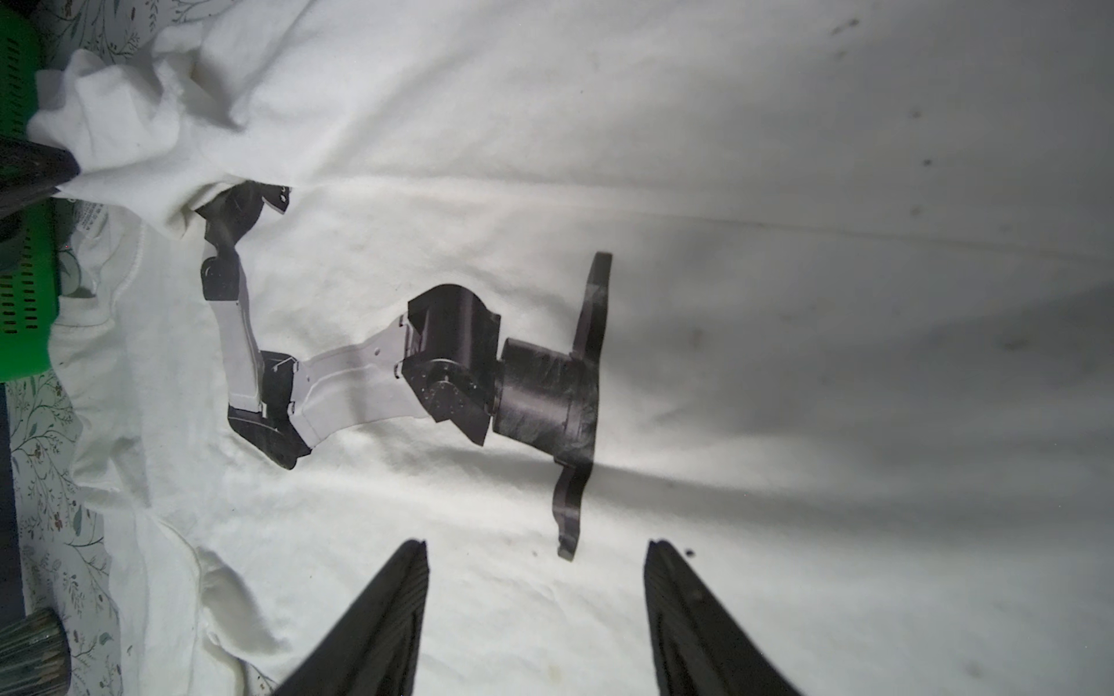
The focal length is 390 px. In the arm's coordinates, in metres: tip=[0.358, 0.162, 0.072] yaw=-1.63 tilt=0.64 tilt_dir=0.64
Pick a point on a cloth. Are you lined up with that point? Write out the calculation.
Cloth: at (833, 175)
Going straight down, the gripper lands at: (601, 484)
Gap right in the picture ≈ 0.072 m
Gap up in the picture ≈ 0.094 m
Picture right, in the arm's axes = (cos(yaw), sin(yaw)) = (cos(-1.63), sin(-1.63)) = (-0.059, -0.998)
Picture up, in the arm's axes = (-sin(yaw), cos(yaw)) = (0.998, -0.059)
Move = gap right × picture right + gap up × picture up = 0.072 × (-0.059, -0.998) + 0.094 × (0.998, -0.059) = (0.090, -0.077) m
Goal = tip + move = (0.358, 0.162) + (0.090, -0.077) = (0.448, 0.085) m
Distance to move = √(0.090² + (-0.077)²) = 0.118 m
Lined up (within 0.02 m)? 0.118 ≥ 0.02, so no
